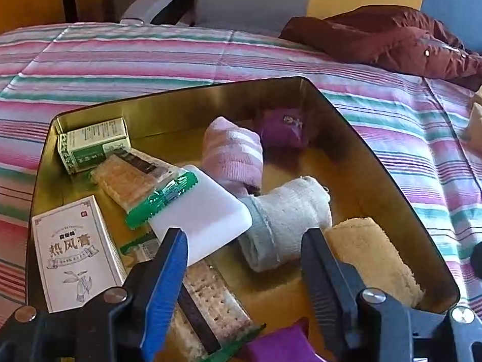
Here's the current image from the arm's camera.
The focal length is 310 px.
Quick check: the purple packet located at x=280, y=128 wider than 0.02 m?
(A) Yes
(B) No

A

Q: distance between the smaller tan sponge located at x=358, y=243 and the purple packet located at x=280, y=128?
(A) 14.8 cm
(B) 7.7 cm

A

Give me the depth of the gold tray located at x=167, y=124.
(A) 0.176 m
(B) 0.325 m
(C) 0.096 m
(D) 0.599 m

B

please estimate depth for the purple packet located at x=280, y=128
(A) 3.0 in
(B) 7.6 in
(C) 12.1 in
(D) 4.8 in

C

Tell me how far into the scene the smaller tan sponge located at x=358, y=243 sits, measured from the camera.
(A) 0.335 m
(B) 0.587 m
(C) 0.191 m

C

